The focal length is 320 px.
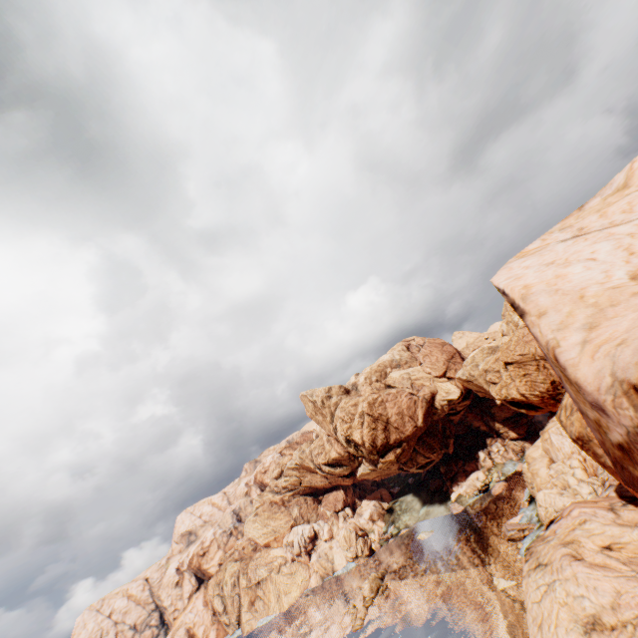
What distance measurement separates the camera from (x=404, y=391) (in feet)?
262

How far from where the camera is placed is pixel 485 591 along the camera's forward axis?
4475 centimetres

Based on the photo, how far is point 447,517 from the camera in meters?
77.1

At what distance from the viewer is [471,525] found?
216 feet

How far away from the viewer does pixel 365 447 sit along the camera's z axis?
245ft

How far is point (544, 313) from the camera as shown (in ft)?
26.1

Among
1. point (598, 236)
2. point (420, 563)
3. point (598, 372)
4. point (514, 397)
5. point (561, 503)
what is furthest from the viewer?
point (420, 563)

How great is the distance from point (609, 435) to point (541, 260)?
560cm

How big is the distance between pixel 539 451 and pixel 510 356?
1677 cm

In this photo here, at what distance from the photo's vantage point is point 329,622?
209 feet

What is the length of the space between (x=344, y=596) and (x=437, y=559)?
24.7 metres

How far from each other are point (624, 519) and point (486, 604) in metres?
37.9

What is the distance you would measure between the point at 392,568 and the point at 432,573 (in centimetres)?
1500

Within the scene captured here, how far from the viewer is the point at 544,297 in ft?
27.0

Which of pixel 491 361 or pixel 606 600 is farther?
pixel 491 361

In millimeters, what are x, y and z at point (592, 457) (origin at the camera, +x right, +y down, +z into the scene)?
(14006, 7067, 16328)

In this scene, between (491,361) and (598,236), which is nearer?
(598,236)

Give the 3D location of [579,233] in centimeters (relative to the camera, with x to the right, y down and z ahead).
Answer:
(861, -282, 1054)

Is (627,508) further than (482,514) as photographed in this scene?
No

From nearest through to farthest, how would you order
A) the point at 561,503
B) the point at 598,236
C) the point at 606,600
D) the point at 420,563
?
the point at 598,236
the point at 606,600
the point at 561,503
the point at 420,563

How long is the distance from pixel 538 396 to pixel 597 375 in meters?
59.8

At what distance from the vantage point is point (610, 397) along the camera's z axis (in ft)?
19.3

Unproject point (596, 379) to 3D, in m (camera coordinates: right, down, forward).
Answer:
(5.46, 1.19, 6.28)
